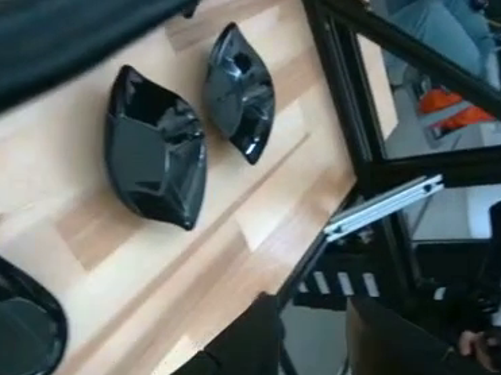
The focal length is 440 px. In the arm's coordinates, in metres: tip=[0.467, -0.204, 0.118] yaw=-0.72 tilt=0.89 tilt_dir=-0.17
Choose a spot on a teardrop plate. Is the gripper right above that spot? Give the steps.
Teardrop plate: pixel (2, 312)
Where the gripper would land: (49, 294)
Offset right in the image ≈ -0.023 m
Offset up in the image ≈ -0.008 m
Image right, in the arm's axes = (cos(yaw), sin(yaw)) = (cos(-0.72), sin(-0.72)) = (0.752, -0.659)
Image up, in the arm's axes = (-sin(yaw), cos(yaw)) = (0.659, 0.752)
Move = offset right × image right + offset up × image up = -0.023 × (0.752, -0.659) + (-0.008) × (0.659, 0.752) = (-0.023, 0.009) m
Target = tip + move = (0.467, -0.204) + (-0.023, 0.009) = (0.444, -0.195) m
Distance to move = √((-0.023)² + 0.009²) = 0.025 m
Lined up (within 0.02 m)? 0.025 ≥ 0.02, so no
